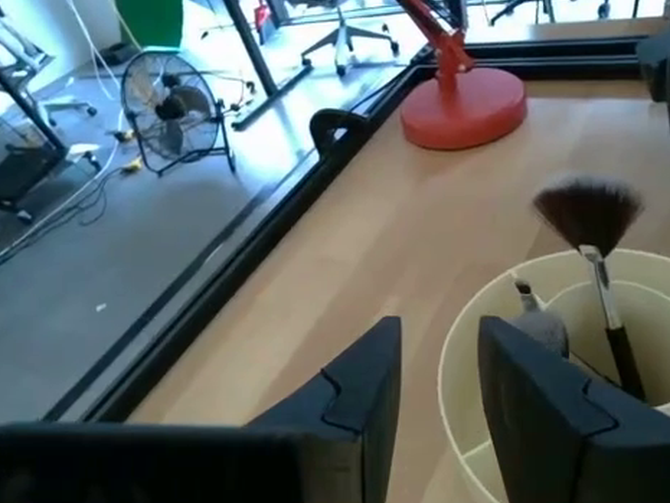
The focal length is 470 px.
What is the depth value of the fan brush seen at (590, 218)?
approximately 17.6cm

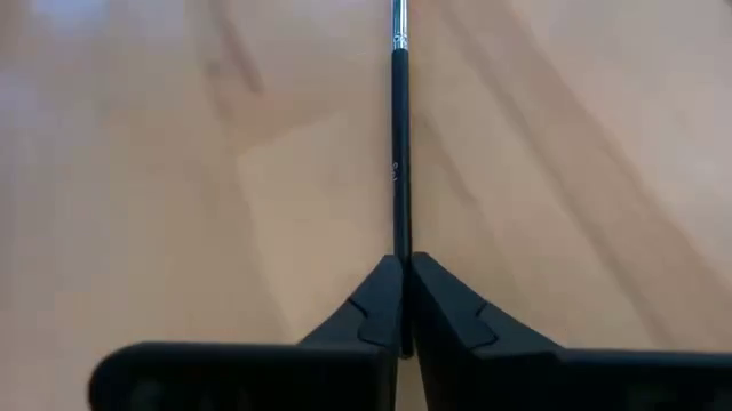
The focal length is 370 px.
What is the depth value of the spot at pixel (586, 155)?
approximately 10.5cm

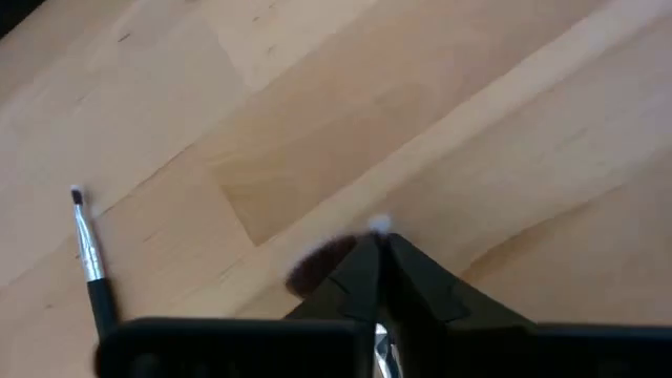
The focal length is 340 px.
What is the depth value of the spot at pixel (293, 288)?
approximately 11.0cm

